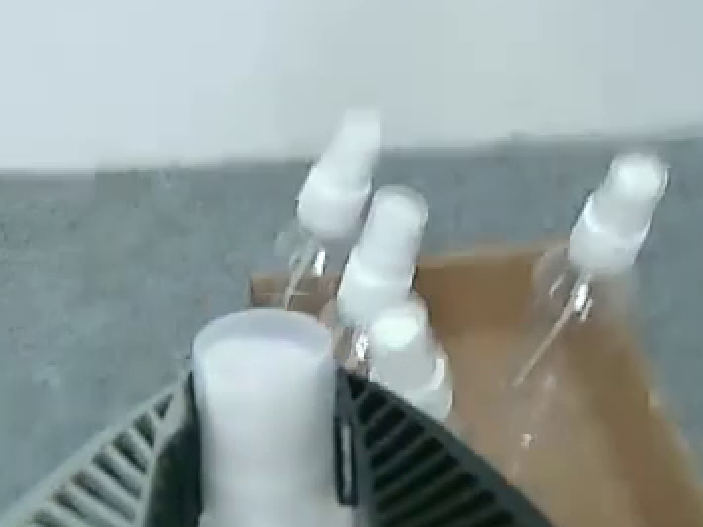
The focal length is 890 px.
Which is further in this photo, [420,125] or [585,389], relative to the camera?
[420,125]

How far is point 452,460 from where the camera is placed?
0.357ft

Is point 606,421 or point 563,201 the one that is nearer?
point 606,421

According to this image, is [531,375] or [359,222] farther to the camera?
[531,375]

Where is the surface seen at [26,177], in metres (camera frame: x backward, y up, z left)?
(-0.527, 0.051, 0.194)

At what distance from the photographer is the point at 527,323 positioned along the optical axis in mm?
446

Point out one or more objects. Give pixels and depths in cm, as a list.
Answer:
- capped bottles (381, 264): 29.4 cm

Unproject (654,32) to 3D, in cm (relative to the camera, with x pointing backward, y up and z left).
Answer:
(-51.8, 13.1, -17.2)

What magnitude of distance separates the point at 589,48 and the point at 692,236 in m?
0.121

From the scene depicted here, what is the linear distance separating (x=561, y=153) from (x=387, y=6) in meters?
0.146

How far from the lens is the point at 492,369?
1.408 feet

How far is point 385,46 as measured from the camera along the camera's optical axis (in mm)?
502

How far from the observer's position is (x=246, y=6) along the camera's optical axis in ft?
1.567

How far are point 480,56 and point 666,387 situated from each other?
8.25 inches

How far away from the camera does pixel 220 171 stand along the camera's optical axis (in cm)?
53.5

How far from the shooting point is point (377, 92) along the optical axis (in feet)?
1.709

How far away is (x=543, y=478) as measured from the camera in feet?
1.278

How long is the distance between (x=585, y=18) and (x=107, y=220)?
0.291m
